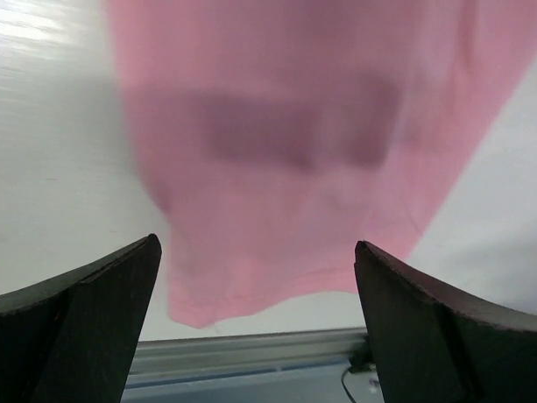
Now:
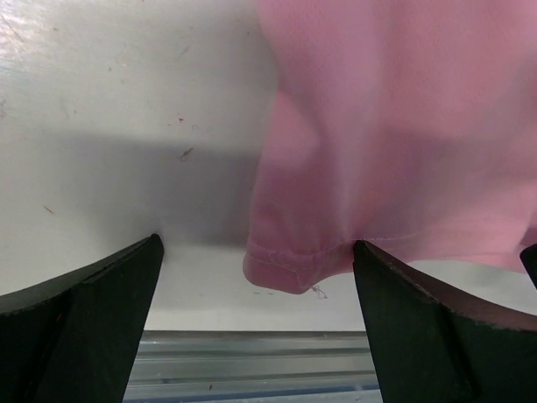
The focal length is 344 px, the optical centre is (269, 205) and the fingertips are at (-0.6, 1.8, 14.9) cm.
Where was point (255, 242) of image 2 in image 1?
[171, 295]
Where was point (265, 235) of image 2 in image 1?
[177, 291]
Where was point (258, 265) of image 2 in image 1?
[175, 309]
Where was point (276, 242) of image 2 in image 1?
[184, 296]
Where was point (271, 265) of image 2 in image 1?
[182, 309]
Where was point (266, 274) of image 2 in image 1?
[181, 314]
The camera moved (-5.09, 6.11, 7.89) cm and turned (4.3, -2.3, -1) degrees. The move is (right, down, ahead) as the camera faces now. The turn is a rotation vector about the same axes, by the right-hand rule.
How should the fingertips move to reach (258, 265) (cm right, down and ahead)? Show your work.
In image 1: (175, 309)
Lens distortion: small
With the camera's turn undone = (175, 309) rotated by (-4.3, 2.3, 1) degrees = (185, 335)
Shift in x = 185 - 258 = -73 px
Pixels from centre = 185 - 269 = -84 px
Depth = (focal length * move right - pixels from centre * move ahead) / shift = (344 * (-5.09) - (-84) * 7.89) / (-73) = (-1750.96 - (-662.76)) / (-73) = -1088.2 / (-73) = 14.9 cm
Right of the camera = (x - centre x) * depth / focal length = (258 - 269) * 14.9 / 344 = -0.5 cm
Down from the camera = (y - centre y) * depth / focal length = (265 - 205) * 14.9 / 344 = 2.6 cm
Offset = (right, down, depth) - fingertips = (-0.5, 2.6, 14.9) - (-0.6, 1.8, 14.9) = (0.1, 0.8, 0.0) cm
Is that point where the fingertips would close? yes
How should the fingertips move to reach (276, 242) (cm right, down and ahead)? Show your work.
In image 1: (184, 296)
Lens distortion: small
With the camera's turn undone = (184, 296) rotated by (-4.3, 2.3, 1) degrees = (195, 322)
Shift in x = 195 - 276 = -81 px
Pixels from centre = 195 - 269 = -74 px
Depth = (focal length * move right - pixels from centre * move ahead) / shift = (344 * (-5.09) - (-74) * 7.89) / (-81) = (-1750.96 - (-583.86)) / (-81) = -1167.1 / (-81) = 14.4 cm
Right of the camera = (x - centre x) * depth / focal length = (276 - 269) * 14.4 / 344 = 0.3 cm
Down from the camera = (y - centre y) * depth / focal length = (242 - 205) * 14.4 / 344 = 1.5 cm
Offset = (right, down, depth) - fingertips = (0.3, 1.5, 14.4) - (-0.6, 1.8, 14.9) = (0.9, -0.3, -0.5) cm
Is that point where the fingertips would close? yes
